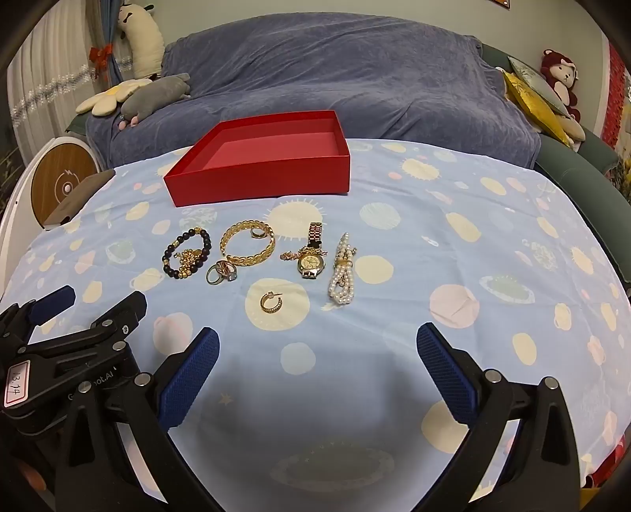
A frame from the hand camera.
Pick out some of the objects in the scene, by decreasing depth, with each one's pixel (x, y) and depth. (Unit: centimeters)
gray plush toy: [161, 93]; 85.5 cm
red box: [305, 153]; 38.1 cm
gold bangle: [251, 224]; 25.6 cm
black bead bracelet: [191, 260]; 22.4 cm
gold wristwatch: [311, 263]; 21.3 cm
gold ring: [225, 270]; 21.0 cm
pearl bracelet: [341, 287]; 20.1 cm

